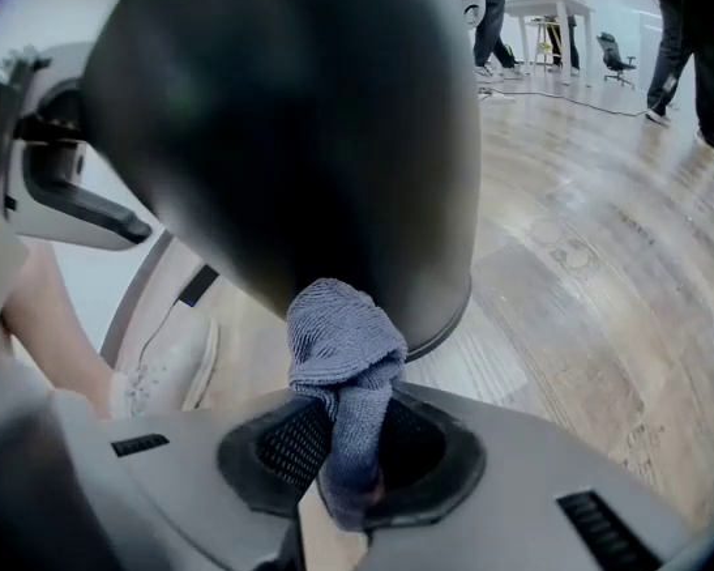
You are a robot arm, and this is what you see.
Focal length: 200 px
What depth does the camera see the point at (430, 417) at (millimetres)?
It's 64mm away.

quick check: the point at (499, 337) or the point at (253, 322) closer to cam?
The point at (499, 337) is the nearer one.

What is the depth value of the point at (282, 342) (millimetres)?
258mm, roughly.

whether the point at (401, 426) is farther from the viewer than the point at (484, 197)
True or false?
false

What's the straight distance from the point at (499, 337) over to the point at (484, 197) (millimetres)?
It's about 227mm.

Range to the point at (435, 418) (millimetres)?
About 62mm from the camera.

